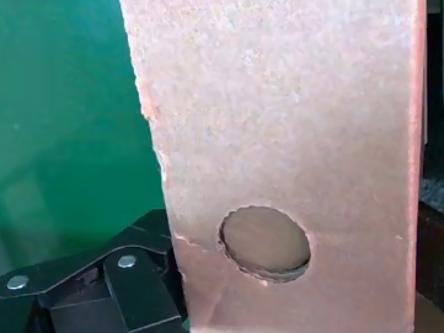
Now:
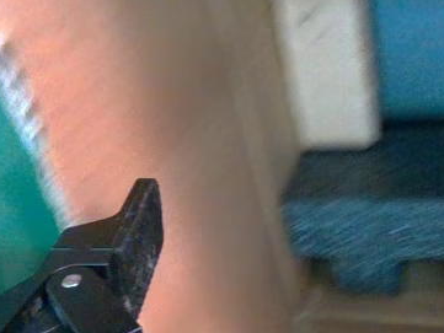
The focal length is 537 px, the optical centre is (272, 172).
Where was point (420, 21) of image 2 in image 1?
out of view
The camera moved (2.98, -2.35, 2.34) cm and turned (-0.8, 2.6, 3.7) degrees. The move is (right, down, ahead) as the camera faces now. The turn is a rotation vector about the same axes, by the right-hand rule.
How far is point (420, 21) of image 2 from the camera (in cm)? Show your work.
In image 1: out of view, so can't triangulate
Estimated depth ≈ 35.6 cm
